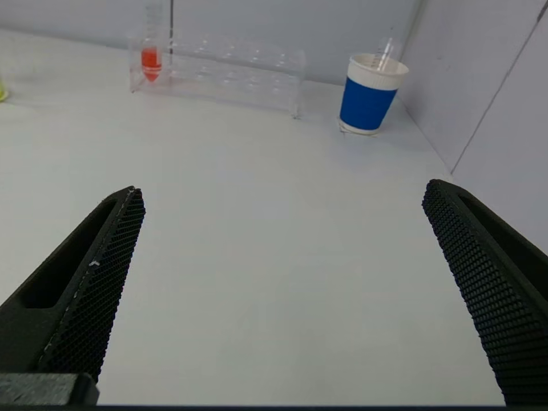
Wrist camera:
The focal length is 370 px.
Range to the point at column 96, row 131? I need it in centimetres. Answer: The camera is separated from the point at column 96, row 131 by 40.7 cm.
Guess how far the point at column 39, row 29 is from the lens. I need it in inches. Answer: From where the picture was taken, the point at column 39, row 29 is about 24.8 in away.
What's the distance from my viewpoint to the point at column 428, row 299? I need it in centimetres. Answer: The point at column 428, row 299 appears at a camera distance of 29.8 cm.
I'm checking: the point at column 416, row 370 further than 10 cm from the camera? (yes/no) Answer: yes
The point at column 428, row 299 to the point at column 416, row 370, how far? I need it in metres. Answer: The straight-line distance between the point at column 428, row 299 and the point at column 416, row 370 is 0.069 m.
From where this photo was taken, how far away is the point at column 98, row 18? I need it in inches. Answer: The z-distance from the camera to the point at column 98, row 18 is 24.5 in.
